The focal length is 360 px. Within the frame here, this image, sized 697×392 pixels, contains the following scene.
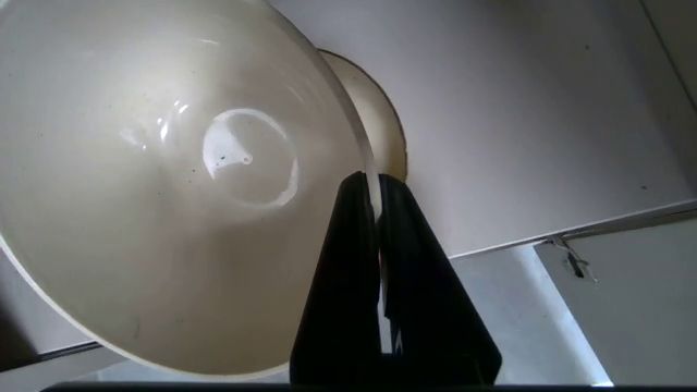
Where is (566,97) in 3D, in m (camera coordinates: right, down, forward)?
(0.109, -0.048, 0.177)

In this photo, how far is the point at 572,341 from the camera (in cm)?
50.4

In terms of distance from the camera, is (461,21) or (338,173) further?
(461,21)

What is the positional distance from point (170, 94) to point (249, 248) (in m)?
0.082

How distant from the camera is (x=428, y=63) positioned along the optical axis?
0.673 ft

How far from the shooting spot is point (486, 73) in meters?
0.193

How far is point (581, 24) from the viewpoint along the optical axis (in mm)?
176

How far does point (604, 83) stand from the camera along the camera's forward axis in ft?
0.557

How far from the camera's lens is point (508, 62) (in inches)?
7.49

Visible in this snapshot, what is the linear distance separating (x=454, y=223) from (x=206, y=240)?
0.128m

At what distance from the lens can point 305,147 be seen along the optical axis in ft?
0.534

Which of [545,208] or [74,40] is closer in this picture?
[74,40]

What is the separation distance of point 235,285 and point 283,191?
5.1 centimetres

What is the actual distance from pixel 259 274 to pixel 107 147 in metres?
0.092

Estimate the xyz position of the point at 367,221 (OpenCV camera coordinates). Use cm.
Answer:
(0.5, 0.8, 9.8)

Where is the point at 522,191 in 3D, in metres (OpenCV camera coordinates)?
(0.087, -0.001, 0.176)

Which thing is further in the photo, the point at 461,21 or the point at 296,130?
the point at 461,21

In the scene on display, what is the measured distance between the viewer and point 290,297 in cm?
15.9

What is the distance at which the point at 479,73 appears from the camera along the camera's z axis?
0.637 feet

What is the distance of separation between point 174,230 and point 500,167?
168mm

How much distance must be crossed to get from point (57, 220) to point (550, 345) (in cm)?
58.8
